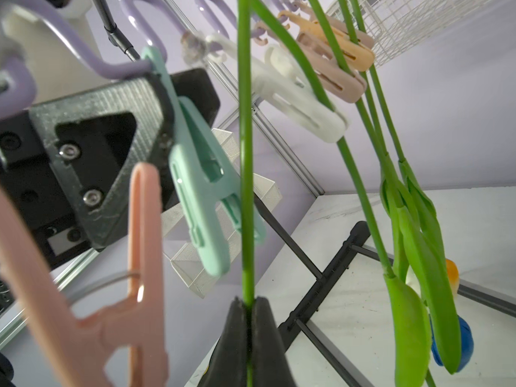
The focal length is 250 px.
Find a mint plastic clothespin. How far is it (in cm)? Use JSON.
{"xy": [198, 161], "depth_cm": 8.4}
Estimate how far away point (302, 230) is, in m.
0.777
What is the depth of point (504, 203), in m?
0.399
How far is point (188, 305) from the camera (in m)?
0.720
